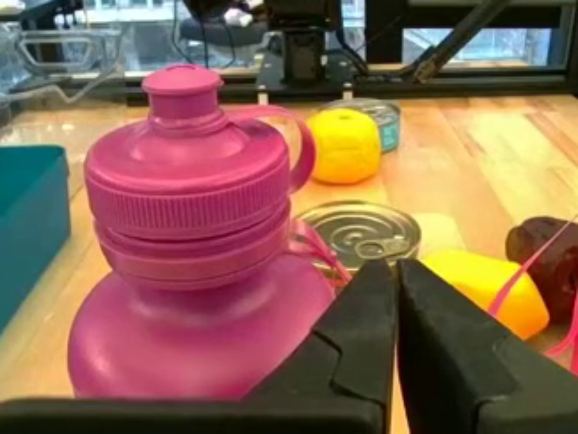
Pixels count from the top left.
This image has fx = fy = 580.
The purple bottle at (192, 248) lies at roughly 120 mm from the camera.
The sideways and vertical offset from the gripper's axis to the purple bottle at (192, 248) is 39 mm to the left and 2 mm up.
